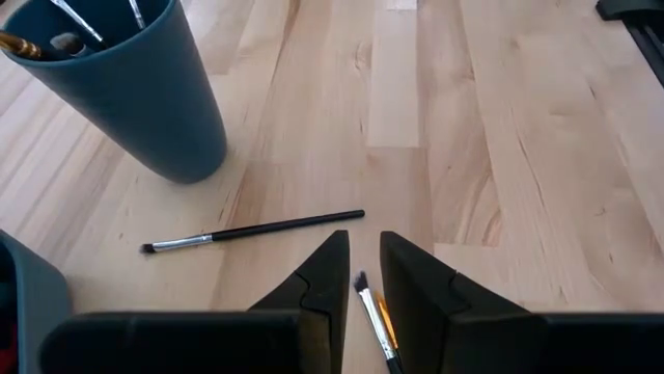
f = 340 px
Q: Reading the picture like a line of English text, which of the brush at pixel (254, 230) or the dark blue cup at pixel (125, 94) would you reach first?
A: the dark blue cup
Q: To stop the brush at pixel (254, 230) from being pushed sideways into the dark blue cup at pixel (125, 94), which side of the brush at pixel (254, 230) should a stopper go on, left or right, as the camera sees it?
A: left
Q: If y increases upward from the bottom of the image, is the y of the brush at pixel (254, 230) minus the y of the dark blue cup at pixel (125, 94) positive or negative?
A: negative
